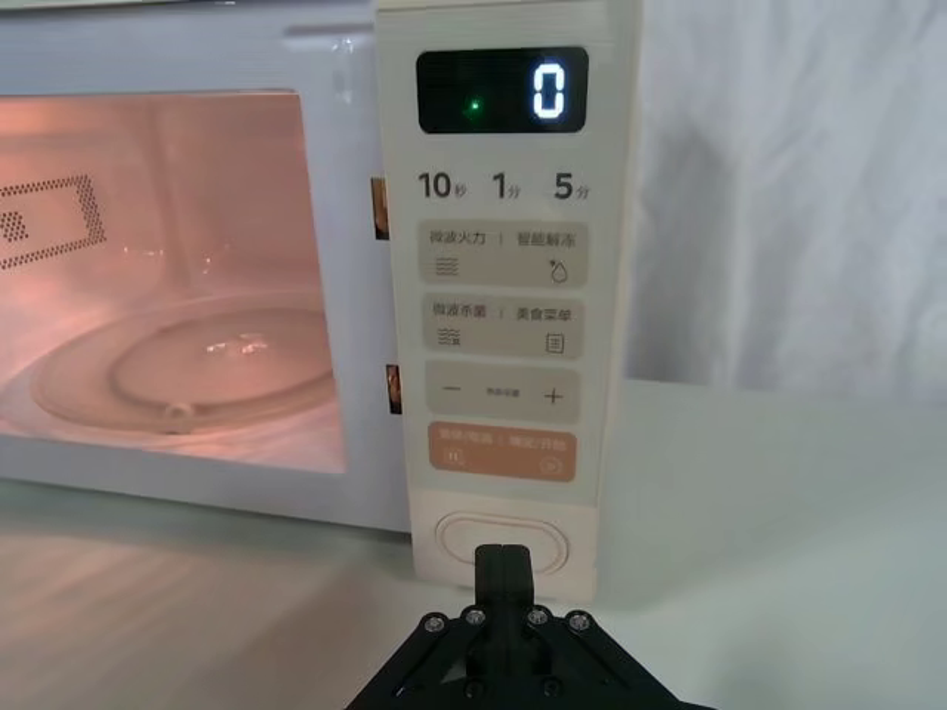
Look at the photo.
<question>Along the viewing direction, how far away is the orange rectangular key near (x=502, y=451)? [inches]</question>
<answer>9.1in or so.</answer>
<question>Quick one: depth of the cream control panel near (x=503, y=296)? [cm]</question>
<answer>20.4cm or so.</answer>
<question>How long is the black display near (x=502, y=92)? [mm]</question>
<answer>It's 52mm long.</answer>
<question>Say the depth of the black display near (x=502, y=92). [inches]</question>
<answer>It's about 7.0in away.</answer>
